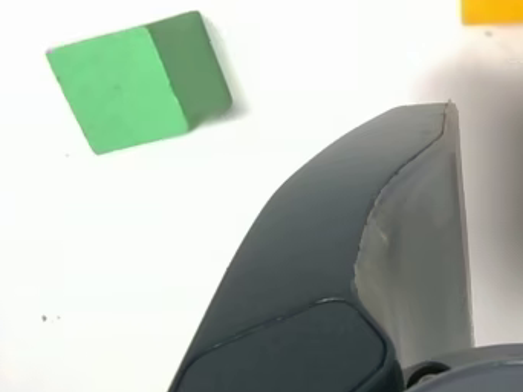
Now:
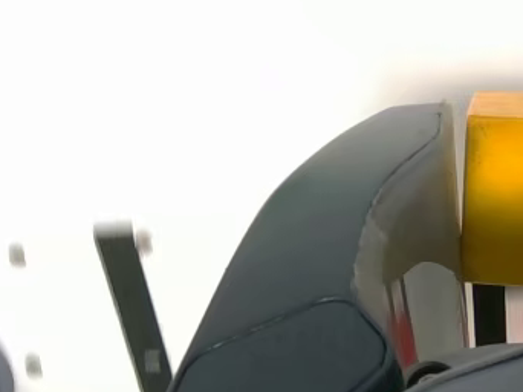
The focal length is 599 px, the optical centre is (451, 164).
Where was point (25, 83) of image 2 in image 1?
[37, 311]
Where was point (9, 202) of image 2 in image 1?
out of view
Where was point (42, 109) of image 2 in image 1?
[52, 332]
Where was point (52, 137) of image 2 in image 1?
[61, 354]
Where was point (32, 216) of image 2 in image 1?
out of view
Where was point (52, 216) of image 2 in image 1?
out of view
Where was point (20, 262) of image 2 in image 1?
out of view
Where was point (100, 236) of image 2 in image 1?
out of view
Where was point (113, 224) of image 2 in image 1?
out of view
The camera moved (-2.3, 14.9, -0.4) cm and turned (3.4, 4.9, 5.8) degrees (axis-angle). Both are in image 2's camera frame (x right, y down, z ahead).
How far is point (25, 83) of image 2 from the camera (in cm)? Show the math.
In image 1: (37, 311)
Lens distortion: too large to triangulate
Depth ≈ 27.4 cm
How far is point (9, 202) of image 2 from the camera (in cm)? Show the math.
In image 1: out of view, so can't triangulate
Depth ≈ 29.2 cm
